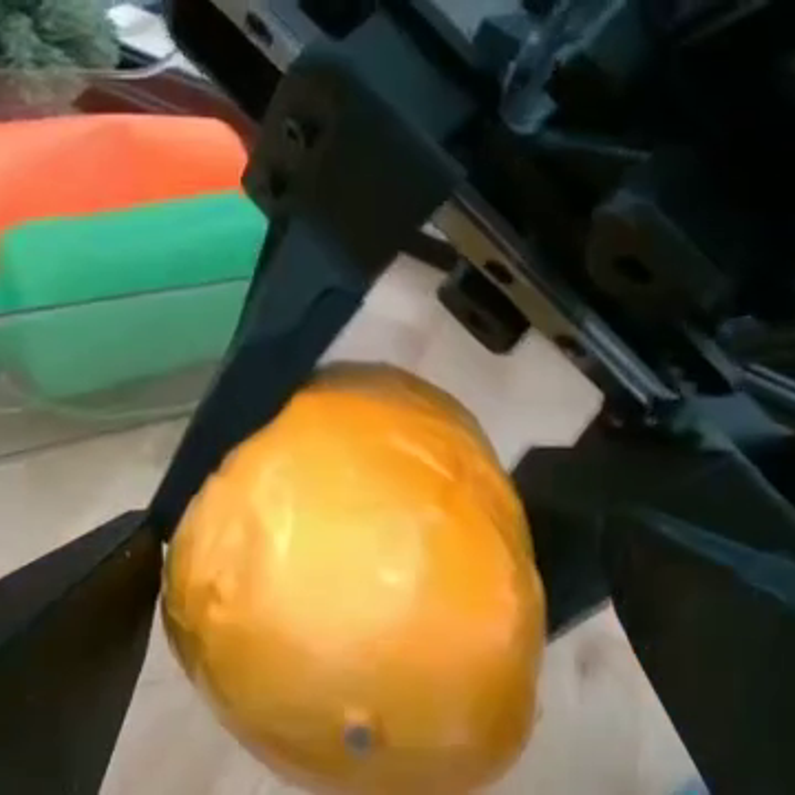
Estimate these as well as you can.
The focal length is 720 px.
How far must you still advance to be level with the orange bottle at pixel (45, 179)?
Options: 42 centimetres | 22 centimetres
22 centimetres
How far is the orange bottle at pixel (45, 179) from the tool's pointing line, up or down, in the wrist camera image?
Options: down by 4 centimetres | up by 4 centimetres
up by 4 centimetres
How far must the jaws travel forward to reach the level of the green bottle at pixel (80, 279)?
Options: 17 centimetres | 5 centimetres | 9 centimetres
17 centimetres
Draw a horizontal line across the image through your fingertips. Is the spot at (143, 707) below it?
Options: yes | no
yes
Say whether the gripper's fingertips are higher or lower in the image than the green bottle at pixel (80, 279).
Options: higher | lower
lower
